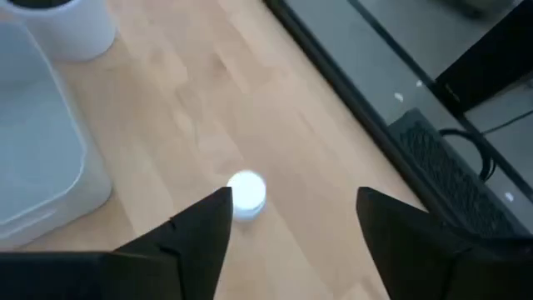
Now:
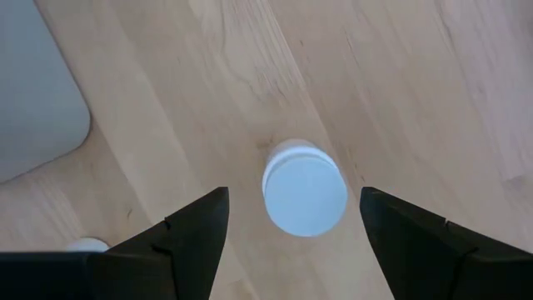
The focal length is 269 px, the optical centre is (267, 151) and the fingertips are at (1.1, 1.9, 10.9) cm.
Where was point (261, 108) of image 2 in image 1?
[220, 172]
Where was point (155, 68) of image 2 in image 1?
[157, 155]
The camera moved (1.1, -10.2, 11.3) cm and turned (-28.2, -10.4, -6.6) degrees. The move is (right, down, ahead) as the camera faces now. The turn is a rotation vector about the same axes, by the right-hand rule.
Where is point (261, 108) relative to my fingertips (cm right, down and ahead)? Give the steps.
In image 1: (220, 172)
Lens distortion: small
Corrected for the turn = (220, 172) rotated by (28.2, 10.4, 6.6) degrees = (274, 30)
Shift in y = 30 - 108 = -78 px
Pixels from centre = 30 - 151 = -121 px
Depth = (focal length × move down - pixels from centre × move ahead) / shift = (269 × (-10.2) - (-121) × 11.3) / (-78) = (-2743.8 - (-1367.3)) / (-78) = -1376.5 / (-78) = 17.6 cm
Right of the camera = (x - centre x) × depth / focal length = (261 - 267) × 17.6 / 269 = -0.4 cm
Down from the camera = (y - centre y) × depth / focal length = (108 - 151) × 17.6 / 269 = -2.8 cm
Offset = (right, down, depth) - fingertips = (-0.4, -2.8, 17.6) - (1.1, 1.9, 10.9) = (-1.5, -4.7, 6.7) cm
Between the fingers? no
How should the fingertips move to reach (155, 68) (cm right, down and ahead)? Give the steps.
In image 1: (157, 155)
Lens distortion: small
Corrected for the turn = (157, 155) rotated by (28.2, 10.4, 6.6) degrees = (209, 4)
Shift in y = 4 - 68 = -64 px
Pixels from centre = 4 - 151 = -147 px
Depth = (focal length × move down - pixels from centre × move ahead) / shift = (269 × (-10.2) - (-147) × 11.3) / (-64) = (-2743.8 - (-1661.1)) / (-64) = -1082.7 / (-64) = 16.9 cm
Right of the camera = (x - centre x) × depth / focal length = (155 - 267) × 16.9 / 269 = -7.0 cm
Down from the camera = (y - centre y) × depth / focal length = (68 - 151) × 16.9 / 269 = -5.2 cm
Offset = (right, down, depth) - fingertips = (-7.0, -5.2, 16.9) - (1.1, 1.9, 10.9) = (-8.1, -7.1, 6.0) cm
Between the fingers? no
